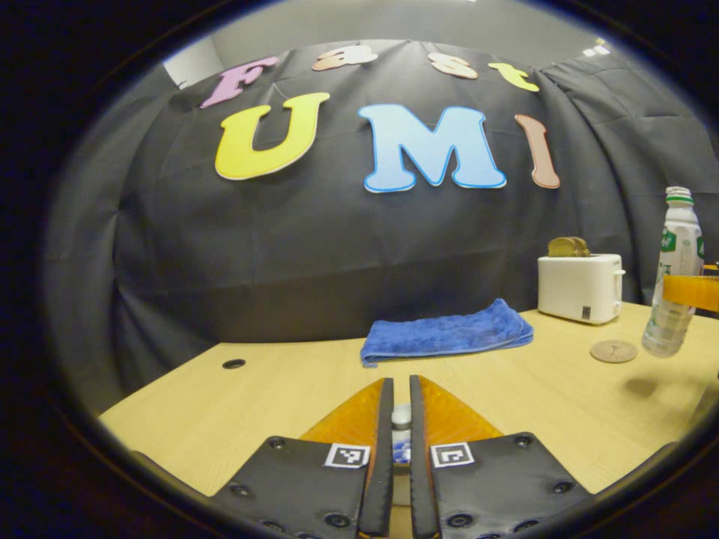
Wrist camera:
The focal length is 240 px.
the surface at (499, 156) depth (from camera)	52.6 centimeters
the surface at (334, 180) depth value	54.2 centimeters
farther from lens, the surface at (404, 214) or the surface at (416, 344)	the surface at (404, 214)
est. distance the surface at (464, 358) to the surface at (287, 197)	56.1 centimeters
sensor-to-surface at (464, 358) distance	38.7 centimeters
